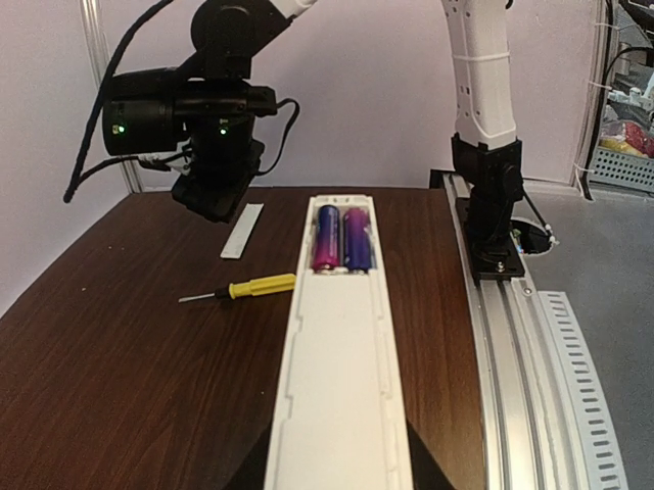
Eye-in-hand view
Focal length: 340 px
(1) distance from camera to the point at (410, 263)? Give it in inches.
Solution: 16.8
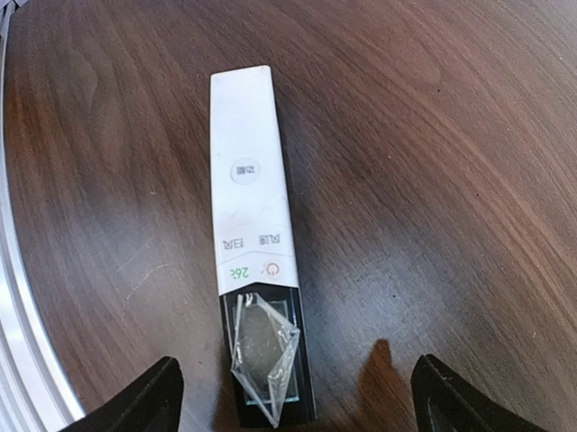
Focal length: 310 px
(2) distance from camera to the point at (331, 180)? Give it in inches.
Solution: 5.5
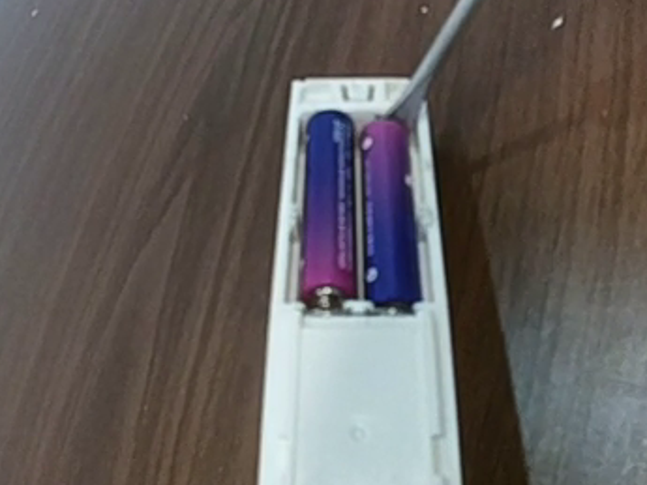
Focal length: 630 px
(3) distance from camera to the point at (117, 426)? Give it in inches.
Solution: 6.9
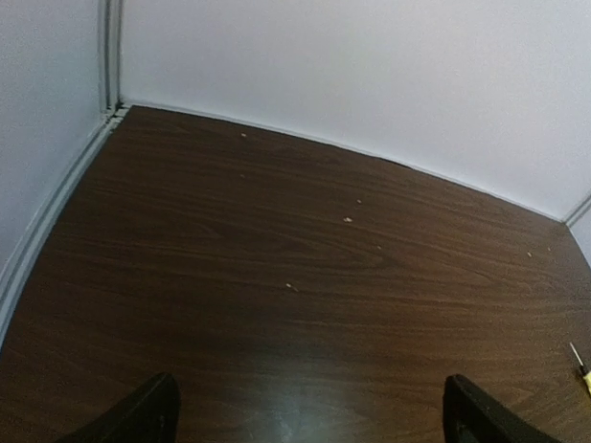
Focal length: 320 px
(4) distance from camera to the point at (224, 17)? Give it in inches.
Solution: 16.5
